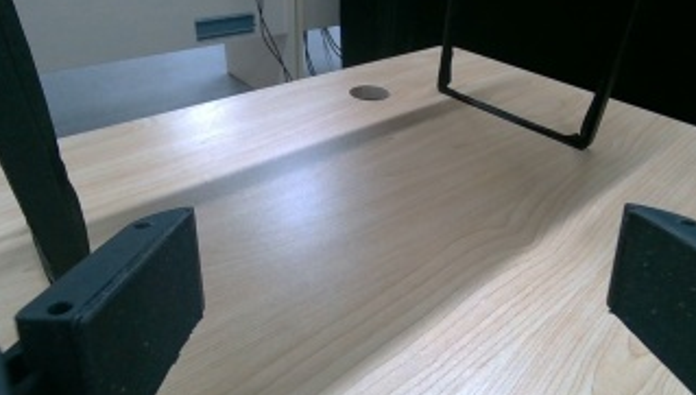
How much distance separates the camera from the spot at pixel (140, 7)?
1.595 m

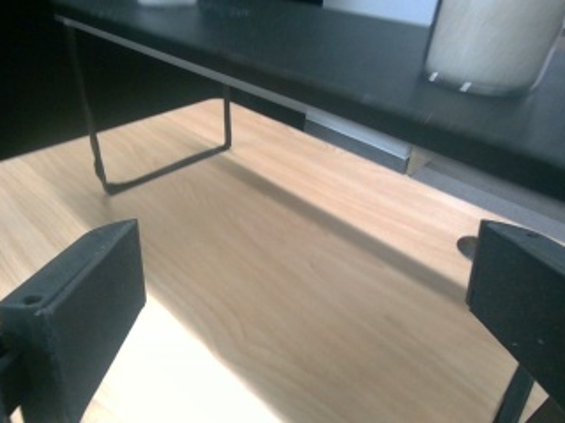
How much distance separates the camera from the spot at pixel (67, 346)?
0.065 m

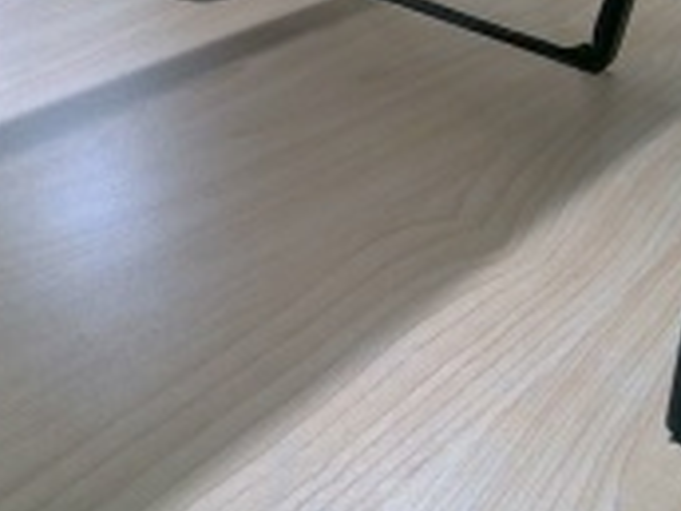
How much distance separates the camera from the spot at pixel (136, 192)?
0.468 m

